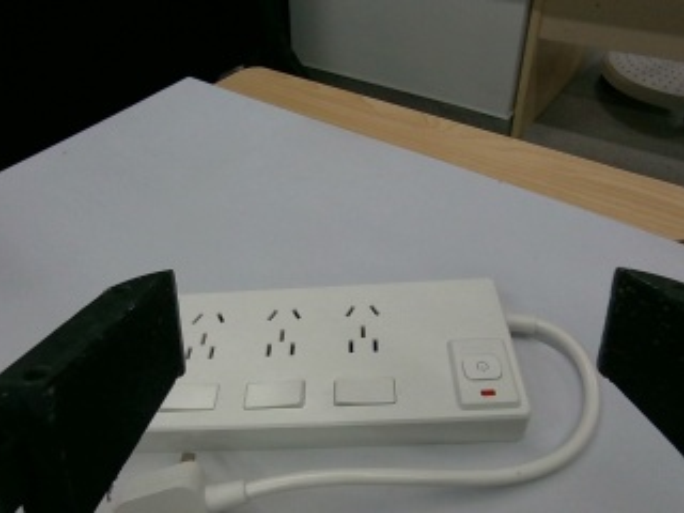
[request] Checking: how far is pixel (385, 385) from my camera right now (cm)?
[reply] 22.5
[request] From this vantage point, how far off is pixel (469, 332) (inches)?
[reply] 9.6
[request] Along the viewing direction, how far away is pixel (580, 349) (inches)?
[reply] 9.8
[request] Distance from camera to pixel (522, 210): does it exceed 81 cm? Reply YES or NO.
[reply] NO
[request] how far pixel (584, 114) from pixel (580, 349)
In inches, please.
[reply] 61.3
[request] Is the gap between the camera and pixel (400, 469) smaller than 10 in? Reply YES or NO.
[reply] YES
